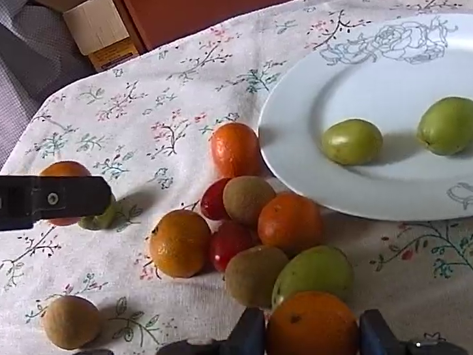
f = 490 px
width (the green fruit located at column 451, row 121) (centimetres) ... 2.7
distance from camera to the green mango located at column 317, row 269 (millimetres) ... 195
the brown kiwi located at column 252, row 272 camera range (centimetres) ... 20.8
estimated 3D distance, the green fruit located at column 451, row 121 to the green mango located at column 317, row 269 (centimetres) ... 10.1
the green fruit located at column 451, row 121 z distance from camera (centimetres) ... 23.1
